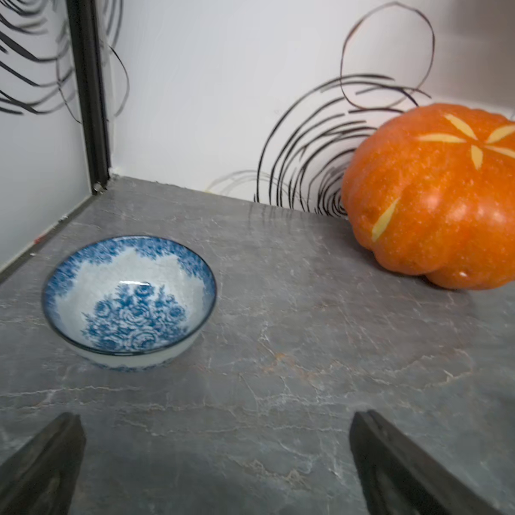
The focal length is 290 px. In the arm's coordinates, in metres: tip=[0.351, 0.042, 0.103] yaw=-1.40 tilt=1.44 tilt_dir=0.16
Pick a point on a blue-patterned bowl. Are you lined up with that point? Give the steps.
Blue-patterned bowl: pixel (128, 298)
Where the gripper would land if lowered straight down: below the picture
Error right in the picture: about -0.066 m
Error up in the picture: about 0.138 m
Picture right, in the arm's axes = (cos(yaw), sin(yaw)) = (cos(-1.40), sin(-1.40)) = (0.170, -0.985)
Picture up, in the arm's axes = (-sin(yaw), cos(yaw)) = (0.985, 0.170)
Move = error right * picture right + error up * picture up = -0.066 * (0.170, -0.985) + 0.138 * (0.985, 0.170) = (0.125, 0.088) m
Goal = tip + move = (0.351, 0.042) + (0.125, 0.088) = (0.476, 0.130) m
Distance to move = sqrt(0.125^2 + 0.088^2) = 0.153 m
Lined up (within 0.02 m)? 0.153 >= 0.02, so no
